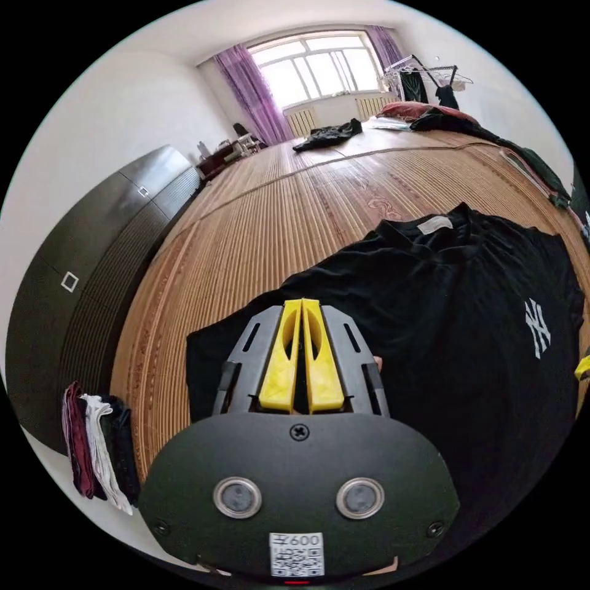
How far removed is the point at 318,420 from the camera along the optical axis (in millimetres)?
48

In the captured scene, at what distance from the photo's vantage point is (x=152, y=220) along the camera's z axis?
0.869 meters

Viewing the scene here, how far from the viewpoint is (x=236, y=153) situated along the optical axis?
142.6cm

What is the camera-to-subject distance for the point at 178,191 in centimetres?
112.5

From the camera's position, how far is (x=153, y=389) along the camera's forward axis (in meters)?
0.274

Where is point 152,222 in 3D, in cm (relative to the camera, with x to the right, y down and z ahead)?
(-102.8, -55.3, 87.6)

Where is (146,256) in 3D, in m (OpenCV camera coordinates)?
(-0.962, -0.281, 0.814)

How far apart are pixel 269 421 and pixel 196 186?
2.071 metres

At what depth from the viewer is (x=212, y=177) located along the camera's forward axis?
1.436 m

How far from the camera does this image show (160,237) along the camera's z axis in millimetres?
929

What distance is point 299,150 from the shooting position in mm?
770

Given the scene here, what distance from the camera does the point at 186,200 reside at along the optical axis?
120.6cm

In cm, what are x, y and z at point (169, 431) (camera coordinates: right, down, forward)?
(-24.5, 24.4, 21.1)
